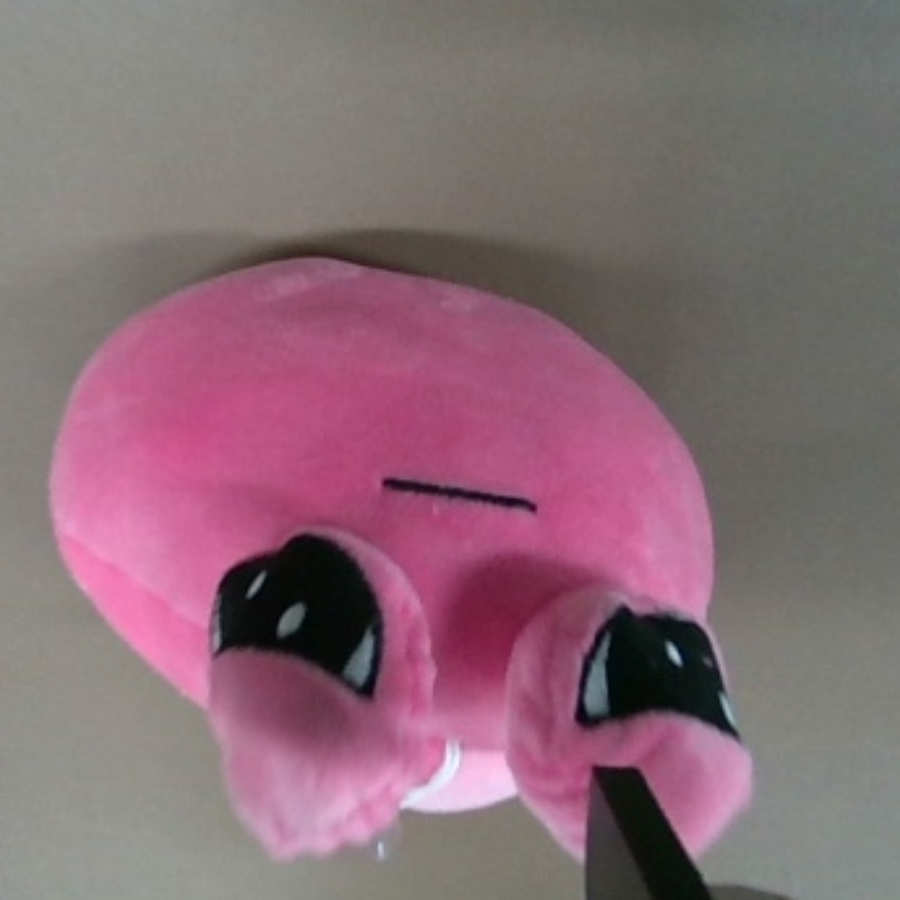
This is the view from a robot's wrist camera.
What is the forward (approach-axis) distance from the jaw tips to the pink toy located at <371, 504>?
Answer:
Approximately 6.5 cm.
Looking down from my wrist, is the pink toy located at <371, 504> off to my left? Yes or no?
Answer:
No
